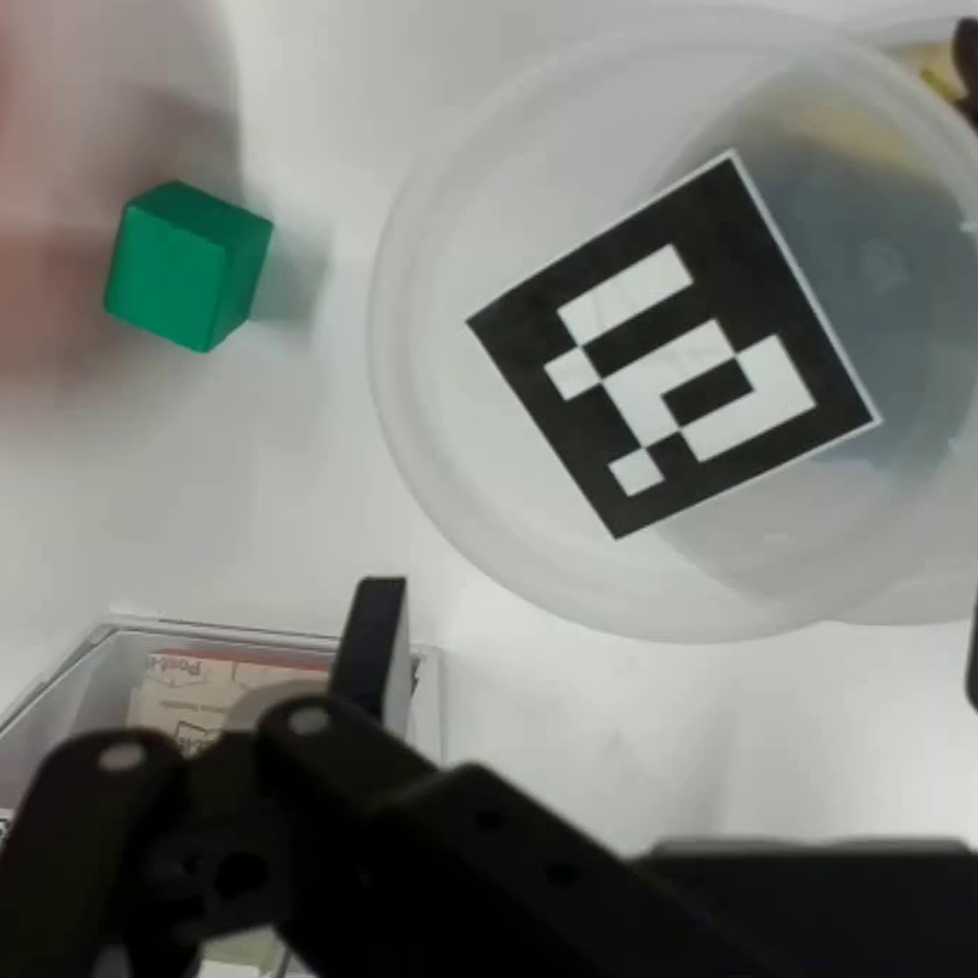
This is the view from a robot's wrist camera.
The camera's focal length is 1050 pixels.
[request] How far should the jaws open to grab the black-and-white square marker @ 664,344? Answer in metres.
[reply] ~0.058 m.
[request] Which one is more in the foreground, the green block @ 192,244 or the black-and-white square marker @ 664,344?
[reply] The black-and-white square marker.
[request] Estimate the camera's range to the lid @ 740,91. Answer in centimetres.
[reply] ~18.1 cm.
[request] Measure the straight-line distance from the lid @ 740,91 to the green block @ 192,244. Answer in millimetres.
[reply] ~139 mm.
